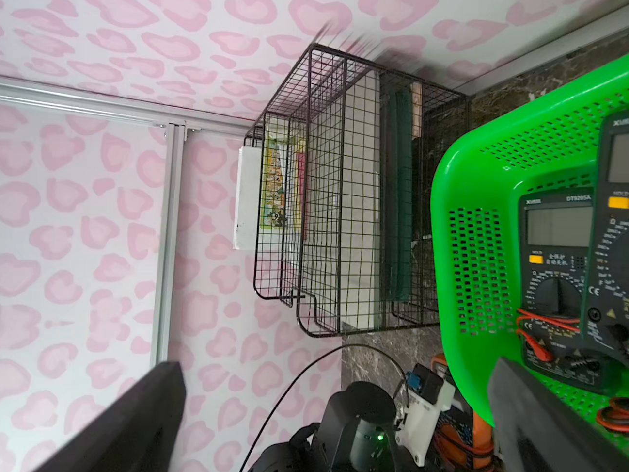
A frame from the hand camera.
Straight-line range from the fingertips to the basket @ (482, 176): 33.4 centimetres.
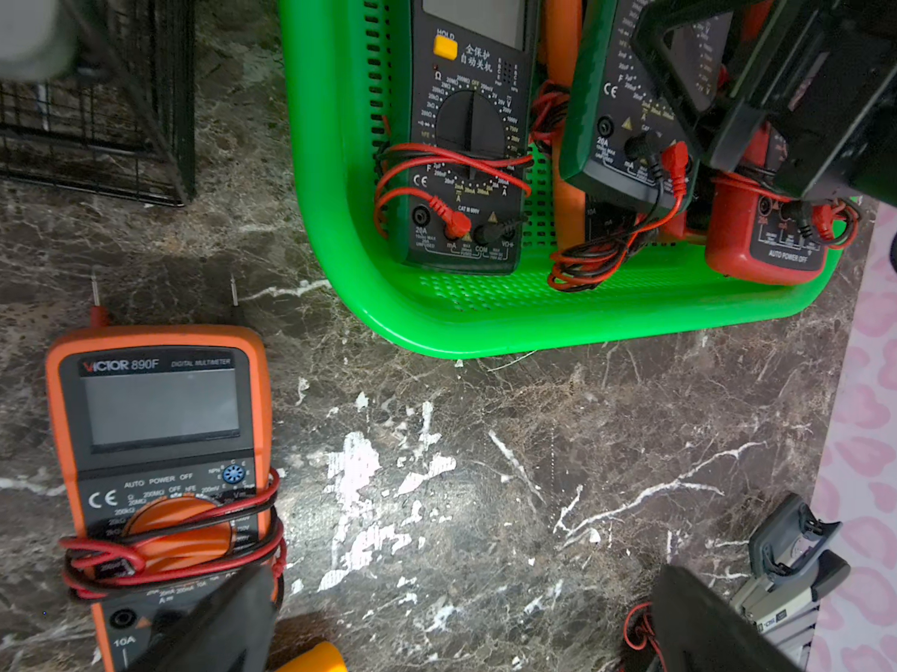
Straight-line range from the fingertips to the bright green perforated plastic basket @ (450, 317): 10.7 centimetres.
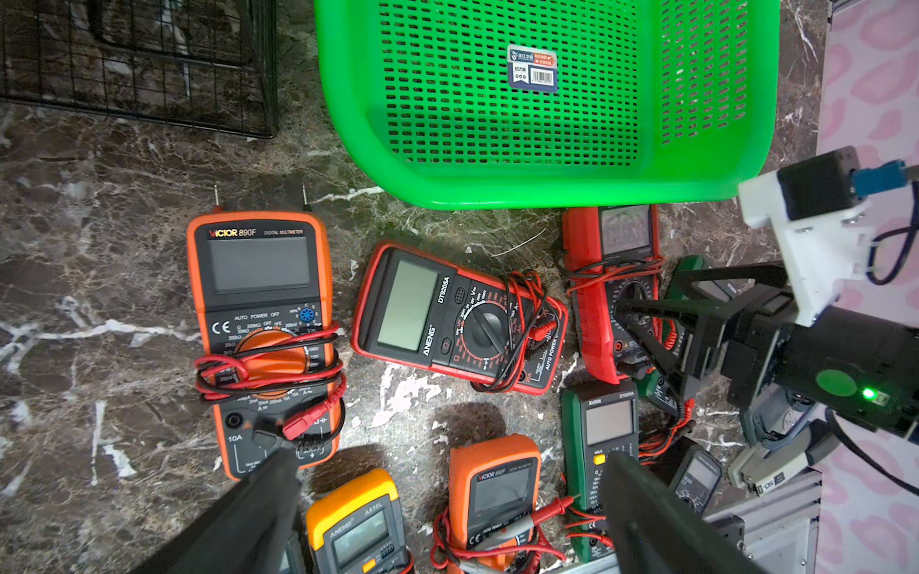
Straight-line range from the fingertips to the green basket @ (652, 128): 39.1 centimetres.
